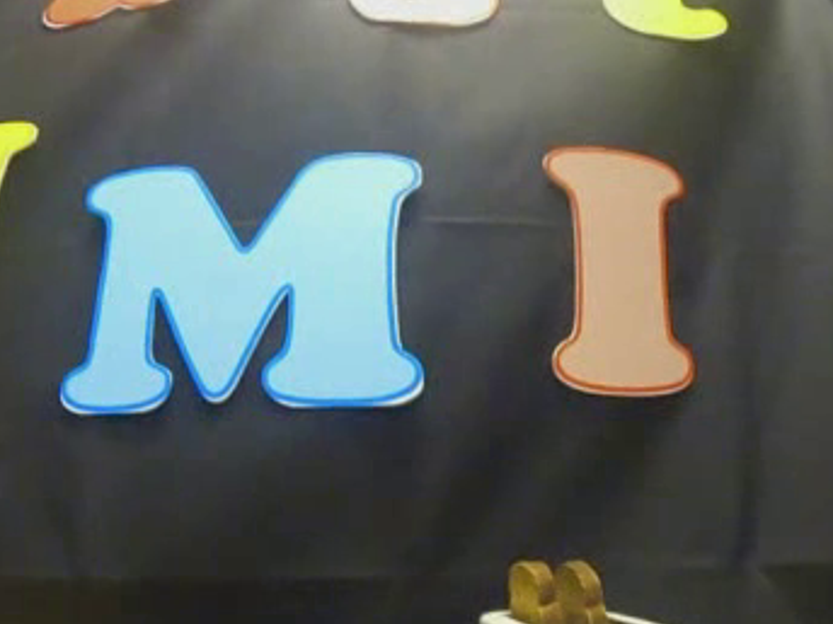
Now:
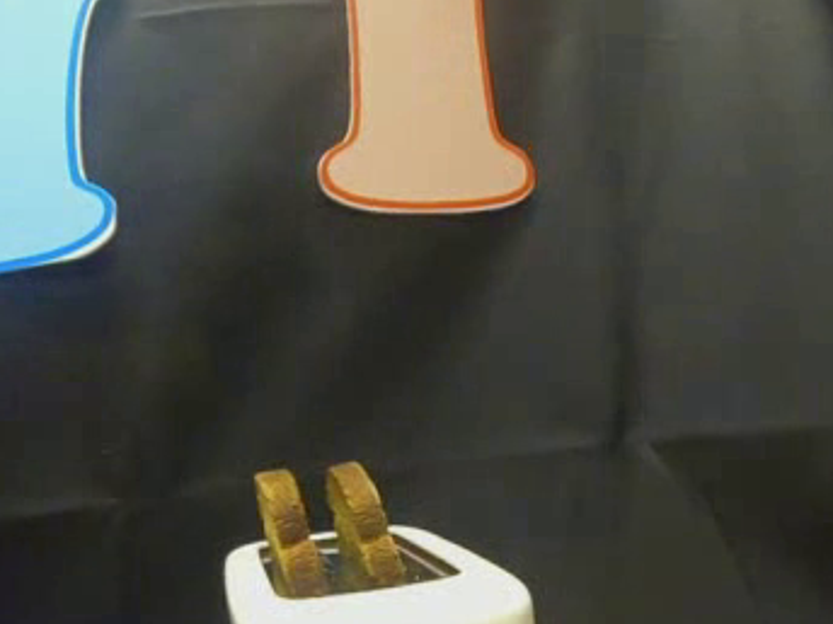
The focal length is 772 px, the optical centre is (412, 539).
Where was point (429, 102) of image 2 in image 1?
[627, 311]
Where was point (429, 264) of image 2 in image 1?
[621, 427]
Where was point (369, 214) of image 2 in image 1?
[584, 393]
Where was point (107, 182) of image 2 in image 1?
[416, 352]
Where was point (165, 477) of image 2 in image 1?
[433, 563]
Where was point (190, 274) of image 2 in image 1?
[465, 421]
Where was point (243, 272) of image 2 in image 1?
[501, 426]
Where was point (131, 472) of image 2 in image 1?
[413, 556]
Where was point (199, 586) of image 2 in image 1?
out of view
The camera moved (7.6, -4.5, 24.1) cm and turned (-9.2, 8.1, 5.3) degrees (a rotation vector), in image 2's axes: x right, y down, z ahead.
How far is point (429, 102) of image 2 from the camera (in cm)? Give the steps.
In image 1: (627, 311)
Lens distortion: too large to triangulate
Depth by eye: about 48.2 cm
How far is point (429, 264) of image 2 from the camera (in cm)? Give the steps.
In image 1: (621, 427)
Lens distortion: too large to triangulate
Depth by eye: about 50.6 cm
